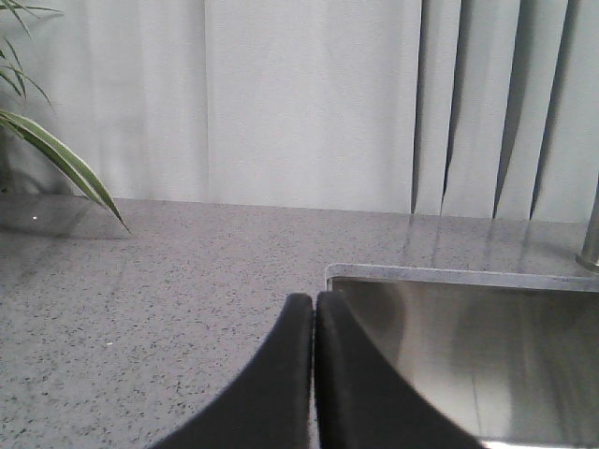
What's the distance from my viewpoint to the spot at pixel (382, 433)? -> Approximately 0.062 meters.
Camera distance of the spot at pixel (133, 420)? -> That's 0.262 meters.
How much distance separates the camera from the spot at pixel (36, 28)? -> The spot at pixel (36, 28) sits about 0.595 meters away.
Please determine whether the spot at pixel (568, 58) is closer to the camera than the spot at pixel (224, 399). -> No
